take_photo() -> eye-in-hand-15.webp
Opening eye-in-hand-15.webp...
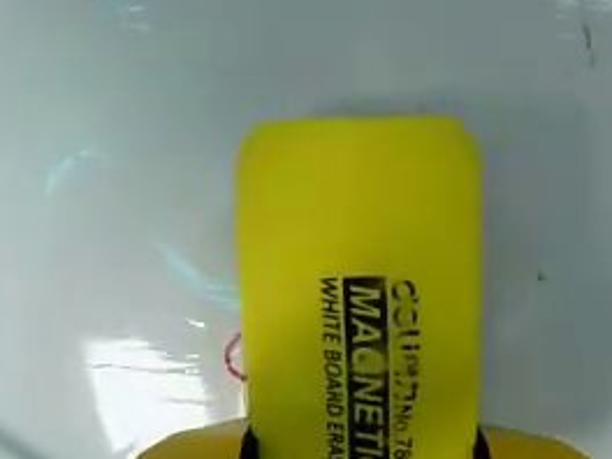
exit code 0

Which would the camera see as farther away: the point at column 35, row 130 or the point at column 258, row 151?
point at column 35, row 130
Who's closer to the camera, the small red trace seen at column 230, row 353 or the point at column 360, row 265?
point at column 360, row 265
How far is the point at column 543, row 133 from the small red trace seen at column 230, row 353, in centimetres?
10.2
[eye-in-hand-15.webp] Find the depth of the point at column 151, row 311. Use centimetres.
12.8
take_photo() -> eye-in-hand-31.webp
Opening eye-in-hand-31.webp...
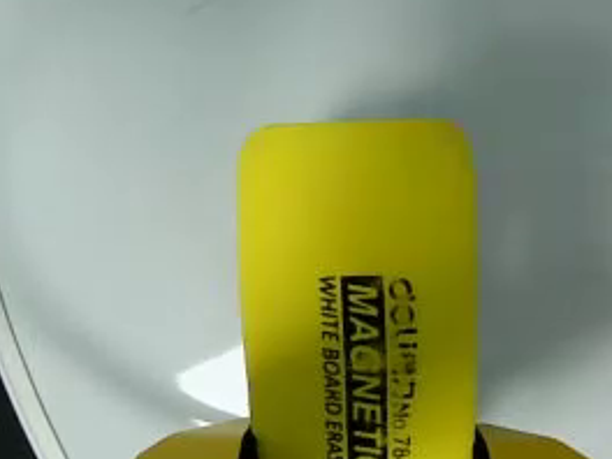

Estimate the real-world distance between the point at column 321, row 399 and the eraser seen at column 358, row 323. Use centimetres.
1.7
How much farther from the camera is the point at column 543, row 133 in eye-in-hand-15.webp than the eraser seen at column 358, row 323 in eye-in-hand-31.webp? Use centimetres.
3.0
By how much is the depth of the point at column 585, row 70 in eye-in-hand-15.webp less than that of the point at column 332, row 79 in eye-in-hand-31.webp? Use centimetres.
3.8
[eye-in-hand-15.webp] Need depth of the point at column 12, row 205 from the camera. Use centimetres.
13.4
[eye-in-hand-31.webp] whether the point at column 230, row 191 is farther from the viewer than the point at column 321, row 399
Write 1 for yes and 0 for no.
1
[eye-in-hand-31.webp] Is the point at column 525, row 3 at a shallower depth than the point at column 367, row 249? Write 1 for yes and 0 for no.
0
